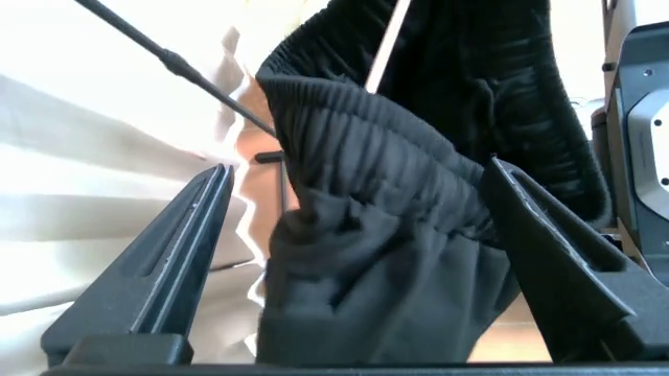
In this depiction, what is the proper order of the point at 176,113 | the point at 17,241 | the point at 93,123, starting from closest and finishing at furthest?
1. the point at 17,241
2. the point at 93,123
3. the point at 176,113

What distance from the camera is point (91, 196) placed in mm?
725

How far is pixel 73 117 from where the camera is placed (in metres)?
0.724

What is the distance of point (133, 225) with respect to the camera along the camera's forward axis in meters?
0.884

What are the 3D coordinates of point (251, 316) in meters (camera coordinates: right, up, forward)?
(-0.316, -0.509, 1.338)

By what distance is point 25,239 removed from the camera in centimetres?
62.0

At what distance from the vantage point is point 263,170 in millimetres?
1450

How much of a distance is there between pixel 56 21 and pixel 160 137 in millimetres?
347

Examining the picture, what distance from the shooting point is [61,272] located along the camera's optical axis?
666mm

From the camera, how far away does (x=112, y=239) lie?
82.2cm

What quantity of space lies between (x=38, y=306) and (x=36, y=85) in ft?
1.357

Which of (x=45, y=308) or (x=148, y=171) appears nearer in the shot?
(x=45, y=308)

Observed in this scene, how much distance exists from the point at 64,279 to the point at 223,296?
0.643 meters

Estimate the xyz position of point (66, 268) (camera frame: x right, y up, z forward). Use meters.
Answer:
(-0.533, -0.163, 0.677)

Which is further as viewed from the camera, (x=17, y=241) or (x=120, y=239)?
(x=120, y=239)

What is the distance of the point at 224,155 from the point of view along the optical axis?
1318 mm

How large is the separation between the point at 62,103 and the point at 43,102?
0.116 feet

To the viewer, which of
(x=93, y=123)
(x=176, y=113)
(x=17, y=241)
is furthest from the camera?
(x=176, y=113)

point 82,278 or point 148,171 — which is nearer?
point 82,278

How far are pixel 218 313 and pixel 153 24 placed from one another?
96.4cm

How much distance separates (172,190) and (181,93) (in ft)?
1.086

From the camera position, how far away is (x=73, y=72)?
73.2 cm

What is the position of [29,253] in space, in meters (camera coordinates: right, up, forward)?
(-0.556, -0.120, 0.621)
